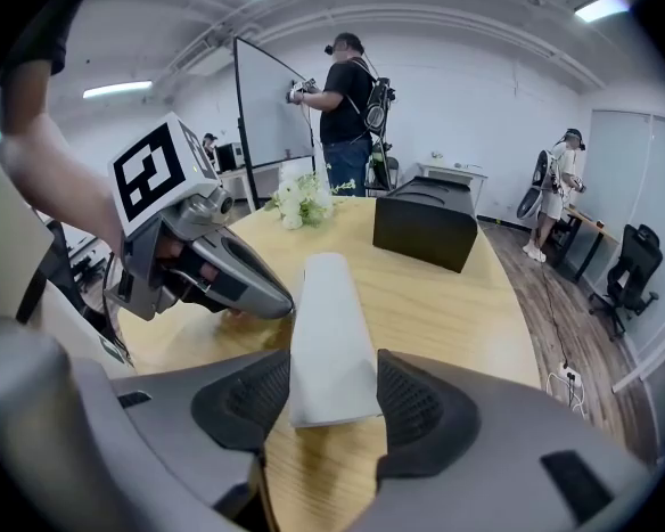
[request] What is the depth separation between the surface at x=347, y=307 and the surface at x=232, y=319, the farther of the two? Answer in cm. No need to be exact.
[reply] 6
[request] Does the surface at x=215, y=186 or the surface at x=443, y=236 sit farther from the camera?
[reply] surface at x=443, y=236
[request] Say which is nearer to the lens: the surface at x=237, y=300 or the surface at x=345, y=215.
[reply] surface at x=237, y=300
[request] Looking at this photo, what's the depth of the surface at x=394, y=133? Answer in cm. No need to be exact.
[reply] 208
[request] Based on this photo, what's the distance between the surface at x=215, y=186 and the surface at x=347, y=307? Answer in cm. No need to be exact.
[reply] 16
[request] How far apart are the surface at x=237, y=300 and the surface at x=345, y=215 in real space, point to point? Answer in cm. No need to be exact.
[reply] 33
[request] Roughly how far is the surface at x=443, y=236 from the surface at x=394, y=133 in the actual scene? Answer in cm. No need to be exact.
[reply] 277
